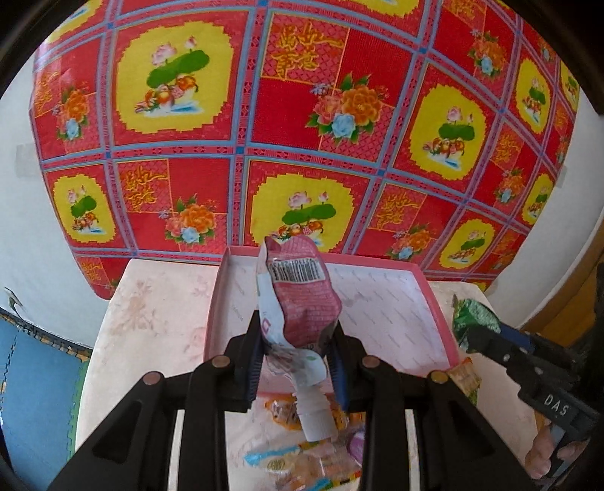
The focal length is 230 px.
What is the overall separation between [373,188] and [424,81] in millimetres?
135

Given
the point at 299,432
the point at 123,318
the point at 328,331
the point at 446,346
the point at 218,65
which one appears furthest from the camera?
the point at 446,346

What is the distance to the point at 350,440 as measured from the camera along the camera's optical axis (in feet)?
0.494

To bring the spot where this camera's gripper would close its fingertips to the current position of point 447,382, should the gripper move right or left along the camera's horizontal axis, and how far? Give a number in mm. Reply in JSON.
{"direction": "right", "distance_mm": 56}

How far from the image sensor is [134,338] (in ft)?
0.629

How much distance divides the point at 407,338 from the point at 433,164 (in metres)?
0.215

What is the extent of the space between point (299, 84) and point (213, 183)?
5.05 inches

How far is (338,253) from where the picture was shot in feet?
0.992

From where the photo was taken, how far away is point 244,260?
0.291 metres

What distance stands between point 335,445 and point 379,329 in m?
0.152

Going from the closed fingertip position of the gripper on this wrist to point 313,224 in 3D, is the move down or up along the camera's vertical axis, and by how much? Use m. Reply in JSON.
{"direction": "up", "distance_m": 0.073}

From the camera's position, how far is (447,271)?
352 millimetres

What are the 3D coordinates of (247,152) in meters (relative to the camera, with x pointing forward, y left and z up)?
(0.199, 0.042, 0.099)

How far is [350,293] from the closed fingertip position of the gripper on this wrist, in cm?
18.4

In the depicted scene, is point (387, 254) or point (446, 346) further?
point (387, 254)

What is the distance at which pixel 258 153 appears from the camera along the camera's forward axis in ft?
0.663

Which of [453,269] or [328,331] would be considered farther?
[453,269]

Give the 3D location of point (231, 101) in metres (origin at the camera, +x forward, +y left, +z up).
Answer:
(0.163, 0.052, 0.136)

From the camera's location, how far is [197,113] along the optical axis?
0.165 m

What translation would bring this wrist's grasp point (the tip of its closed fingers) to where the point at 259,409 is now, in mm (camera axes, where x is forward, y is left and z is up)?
(46, 30, -103)

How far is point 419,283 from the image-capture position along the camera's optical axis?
0.306m

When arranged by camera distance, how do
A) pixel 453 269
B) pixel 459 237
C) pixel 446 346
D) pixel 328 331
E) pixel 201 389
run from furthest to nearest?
pixel 453 269 > pixel 459 237 > pixel 446 346 > pixel 328 331 > pixel 201 389

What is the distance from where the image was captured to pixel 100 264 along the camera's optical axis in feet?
0.878

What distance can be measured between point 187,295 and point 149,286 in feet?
0.172

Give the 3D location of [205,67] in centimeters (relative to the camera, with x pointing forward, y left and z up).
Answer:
(13.5, 7.3, 16.0)

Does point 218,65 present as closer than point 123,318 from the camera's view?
Yes

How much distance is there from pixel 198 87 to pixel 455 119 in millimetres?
262
